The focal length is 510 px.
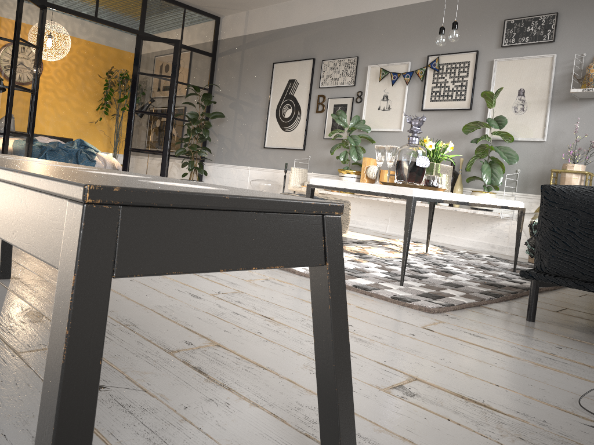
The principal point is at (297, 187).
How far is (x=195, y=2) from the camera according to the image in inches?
308

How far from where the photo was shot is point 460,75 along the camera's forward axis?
210 inches

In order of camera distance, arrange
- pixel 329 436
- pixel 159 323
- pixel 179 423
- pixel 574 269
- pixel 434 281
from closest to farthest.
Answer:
pixel 329 436 → pixel 179 423 → pixel 159 323 → pixel 574 269 → pixel 434 281

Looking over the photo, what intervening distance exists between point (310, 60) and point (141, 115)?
8.57 ft

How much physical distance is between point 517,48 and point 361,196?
7.13 ft

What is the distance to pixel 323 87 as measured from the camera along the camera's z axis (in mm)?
6670

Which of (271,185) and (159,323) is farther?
(271,185)

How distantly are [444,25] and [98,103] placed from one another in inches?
271

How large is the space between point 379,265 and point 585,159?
2.36 metres

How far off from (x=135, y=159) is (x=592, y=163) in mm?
5794

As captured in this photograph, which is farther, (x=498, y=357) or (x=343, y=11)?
(x=343, y=11)

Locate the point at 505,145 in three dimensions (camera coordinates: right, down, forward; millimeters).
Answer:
(2024, -406, 4980)

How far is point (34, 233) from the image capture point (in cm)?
57

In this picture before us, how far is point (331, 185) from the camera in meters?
2.93

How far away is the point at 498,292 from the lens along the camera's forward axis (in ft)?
8.69

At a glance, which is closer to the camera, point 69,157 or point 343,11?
point 343,11

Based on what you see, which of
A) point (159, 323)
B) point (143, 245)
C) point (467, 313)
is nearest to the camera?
point (143, 245)

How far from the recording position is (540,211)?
83.8 inches

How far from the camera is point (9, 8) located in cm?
627

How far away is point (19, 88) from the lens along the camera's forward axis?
614cm

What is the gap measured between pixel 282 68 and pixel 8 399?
6.63 meters

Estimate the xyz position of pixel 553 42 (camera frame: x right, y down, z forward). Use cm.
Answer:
(236, -134, 471)

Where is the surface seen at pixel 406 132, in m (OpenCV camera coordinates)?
(1.24, -0.61, 5.77)
